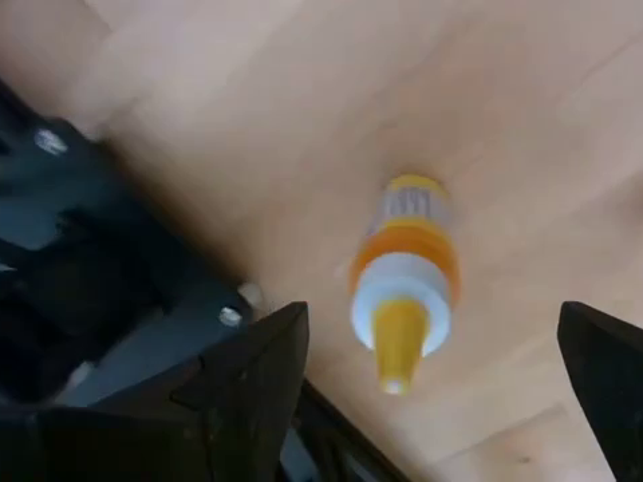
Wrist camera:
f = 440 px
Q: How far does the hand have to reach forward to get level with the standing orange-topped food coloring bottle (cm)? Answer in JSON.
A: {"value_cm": 0.7}
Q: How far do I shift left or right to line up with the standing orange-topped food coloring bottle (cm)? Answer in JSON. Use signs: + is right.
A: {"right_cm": -0.4}
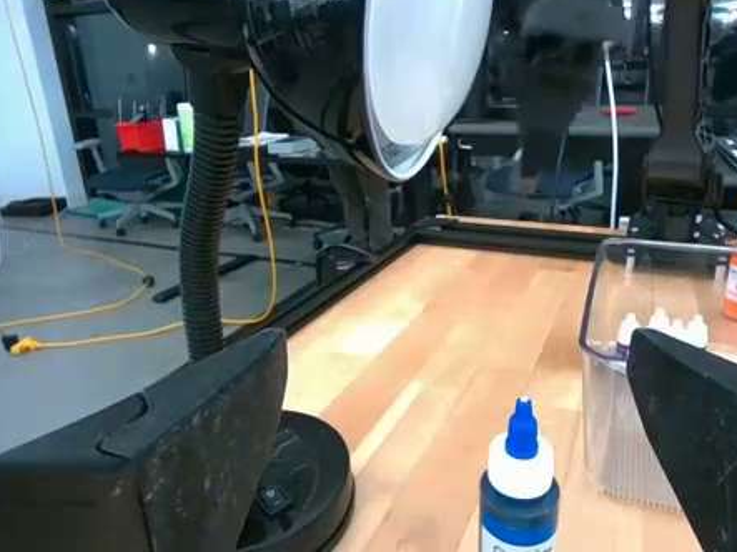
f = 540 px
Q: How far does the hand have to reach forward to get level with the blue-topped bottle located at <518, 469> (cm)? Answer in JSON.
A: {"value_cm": 7.7}
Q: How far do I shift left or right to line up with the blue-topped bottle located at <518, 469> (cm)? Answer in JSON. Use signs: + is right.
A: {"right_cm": 3.1}
